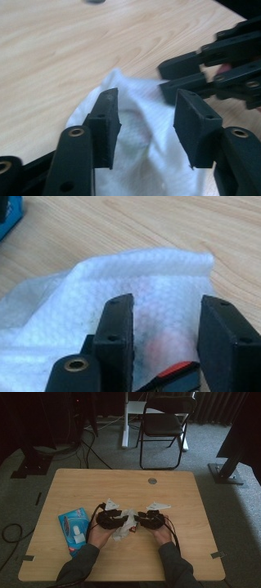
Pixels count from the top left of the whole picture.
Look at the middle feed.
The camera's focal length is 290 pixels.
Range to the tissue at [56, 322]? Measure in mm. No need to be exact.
101
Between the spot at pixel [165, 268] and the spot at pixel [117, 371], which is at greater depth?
spot at pixel [165, 268]
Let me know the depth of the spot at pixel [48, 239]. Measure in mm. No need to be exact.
269
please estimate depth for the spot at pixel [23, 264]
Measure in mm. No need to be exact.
252
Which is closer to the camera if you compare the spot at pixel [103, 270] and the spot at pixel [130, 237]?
spot at pixel [103, 270]
